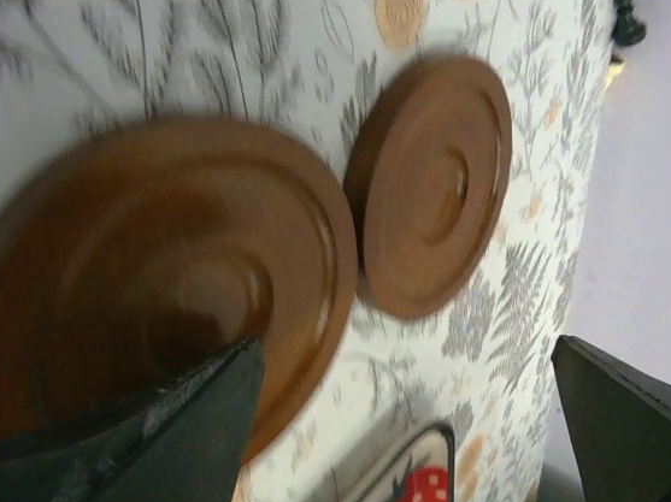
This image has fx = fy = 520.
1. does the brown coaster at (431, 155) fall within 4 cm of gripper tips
no
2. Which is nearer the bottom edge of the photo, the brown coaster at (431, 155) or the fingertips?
the fingertips
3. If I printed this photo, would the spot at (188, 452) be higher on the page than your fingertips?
no
